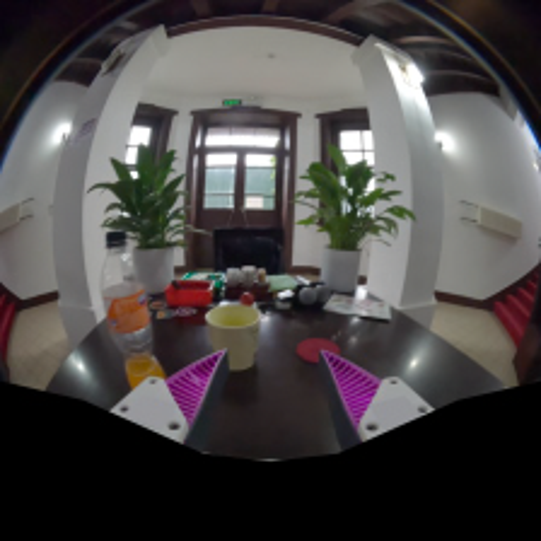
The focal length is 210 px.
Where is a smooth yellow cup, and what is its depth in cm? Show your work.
Position in the image: (242, 336)
Edges: (211, 338), (257, 338)
Size in pixels = 257 - 211 = 46 px
Real size ≈ 7.4 cm
Distance = focal length × real size / size in pixels = 210 × 7.4 / 46 = 33.8 cm
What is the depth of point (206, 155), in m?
3.412
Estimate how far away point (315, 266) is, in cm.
387.9
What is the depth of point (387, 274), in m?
1.336
